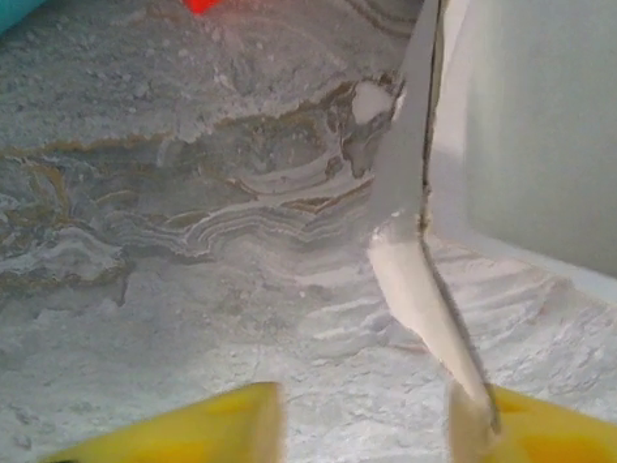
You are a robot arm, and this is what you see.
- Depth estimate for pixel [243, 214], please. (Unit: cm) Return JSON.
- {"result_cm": 21.9}
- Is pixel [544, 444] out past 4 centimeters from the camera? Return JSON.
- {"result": true}
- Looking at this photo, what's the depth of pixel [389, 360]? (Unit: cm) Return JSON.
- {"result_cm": 22.8}
